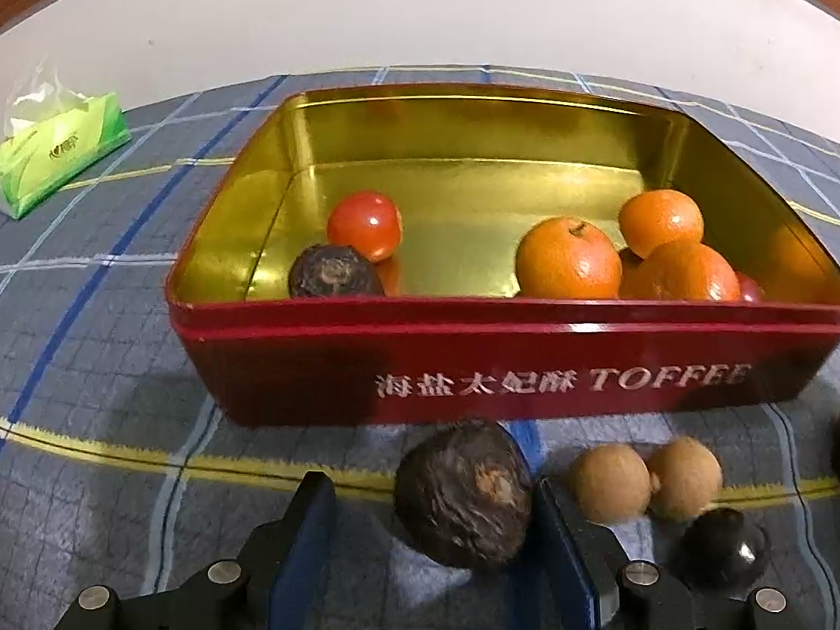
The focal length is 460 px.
**Which sits closer to the frame's right border: the tomato at (365, 225) or the glossy black fruit at (721, 546)?**
the glossy black fruit

**If the camera's view of one object were obstructed by the other after lining them up, which would be getting obstructed, the glossy black fruit at (721, 546) or the tomato at (365, 225)?**
the tomato

**If someone who confuses left with right were asked to point at the object on the right here, which would they point at, the tomato at (365, 225) or the glossy black fruit at (721, 546)?**
the tomato

**To focus on the tomato at (365, 225) instead of the glossy black fruit at (721, 546), should a photographer set the lens nearer or farther?**
farther

